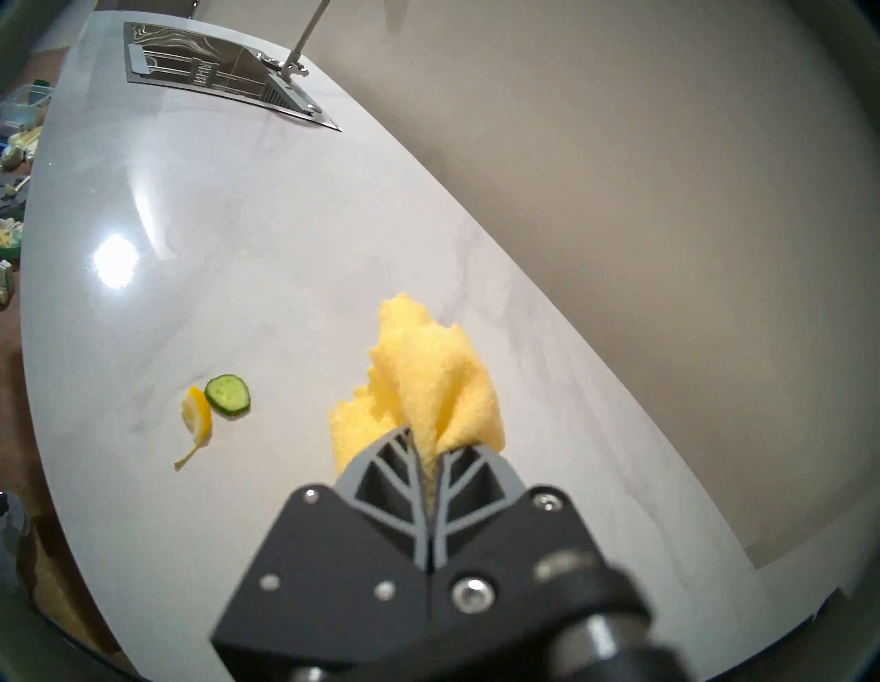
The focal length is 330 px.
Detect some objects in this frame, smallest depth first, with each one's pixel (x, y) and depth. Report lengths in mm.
1. green cucumber slice: [228, 394], 211 mm
2. stainless steel sink: [154, 54], 457 mm

